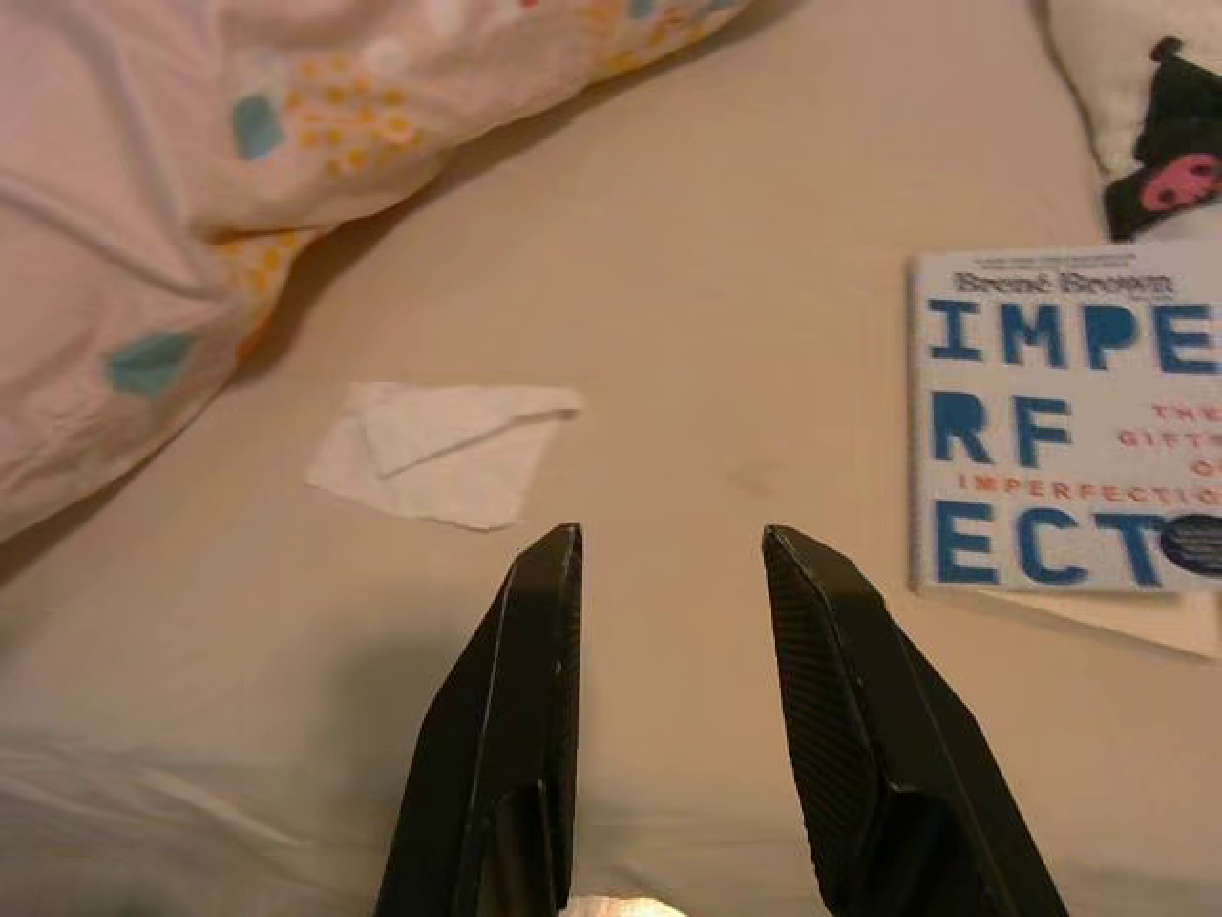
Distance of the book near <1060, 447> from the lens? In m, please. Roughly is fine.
Approximately 0.34 m.
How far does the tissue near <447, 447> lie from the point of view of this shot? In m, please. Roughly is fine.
Estimated at 0.35 m.
